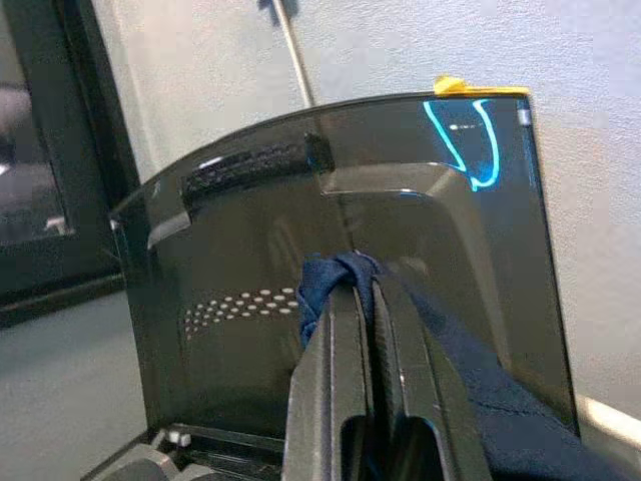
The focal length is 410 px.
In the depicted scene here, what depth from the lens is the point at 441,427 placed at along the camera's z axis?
66 mm

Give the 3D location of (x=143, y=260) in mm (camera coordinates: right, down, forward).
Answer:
(-200, 27, 457)

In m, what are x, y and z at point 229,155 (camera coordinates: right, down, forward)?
(-0.080, -0.070, 0.356)

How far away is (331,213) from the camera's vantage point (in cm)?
31.6

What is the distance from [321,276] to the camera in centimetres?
10.1

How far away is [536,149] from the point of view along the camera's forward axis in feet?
0.790

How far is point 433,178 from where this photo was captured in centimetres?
27.0

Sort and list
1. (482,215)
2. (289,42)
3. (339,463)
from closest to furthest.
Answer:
(339,463) → (482,215) → (289,42)

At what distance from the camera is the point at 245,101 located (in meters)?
0.558

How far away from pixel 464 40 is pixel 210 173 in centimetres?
28.8

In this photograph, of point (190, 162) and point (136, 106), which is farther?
point (136, 106)

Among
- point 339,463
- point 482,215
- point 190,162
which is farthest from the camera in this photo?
point 190,162

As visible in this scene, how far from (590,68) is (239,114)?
1.348ft

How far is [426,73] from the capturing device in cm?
43.5

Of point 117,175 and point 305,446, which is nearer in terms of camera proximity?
point 305,446

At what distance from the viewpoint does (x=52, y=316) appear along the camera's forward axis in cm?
55.9

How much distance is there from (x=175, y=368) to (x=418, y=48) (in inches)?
17.44

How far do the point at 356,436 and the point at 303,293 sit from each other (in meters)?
0.043

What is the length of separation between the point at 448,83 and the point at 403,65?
0.679 feet

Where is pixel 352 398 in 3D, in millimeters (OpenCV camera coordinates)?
(5, 27, 69)

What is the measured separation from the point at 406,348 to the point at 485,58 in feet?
1.361

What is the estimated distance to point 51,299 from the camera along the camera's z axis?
53.6 centimetres

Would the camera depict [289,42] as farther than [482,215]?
Yes
